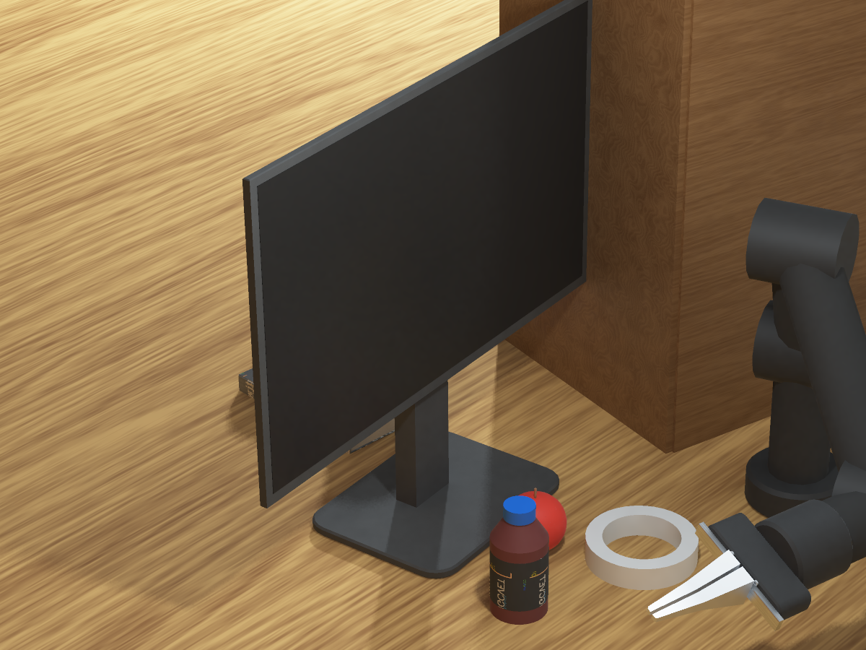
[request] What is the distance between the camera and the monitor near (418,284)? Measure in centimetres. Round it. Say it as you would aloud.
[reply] Two hundred twenty-six centimetres.
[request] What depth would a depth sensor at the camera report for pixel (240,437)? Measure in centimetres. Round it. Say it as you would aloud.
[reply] Two hundred fifty-three centimetres.
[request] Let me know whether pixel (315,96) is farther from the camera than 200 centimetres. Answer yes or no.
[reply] Yes.
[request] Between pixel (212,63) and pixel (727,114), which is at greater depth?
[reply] Pixel (212,63).
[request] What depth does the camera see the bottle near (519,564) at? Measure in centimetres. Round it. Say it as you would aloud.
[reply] Two hundred twenty centimetres.
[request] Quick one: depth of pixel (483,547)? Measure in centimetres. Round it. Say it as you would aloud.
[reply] Two hundred thirty-three centimetres.
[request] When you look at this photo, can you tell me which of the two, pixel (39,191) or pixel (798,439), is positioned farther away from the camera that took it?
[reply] Pixel (39,191).
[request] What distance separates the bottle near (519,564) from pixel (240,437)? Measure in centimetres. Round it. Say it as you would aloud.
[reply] Forty-four centimetres.
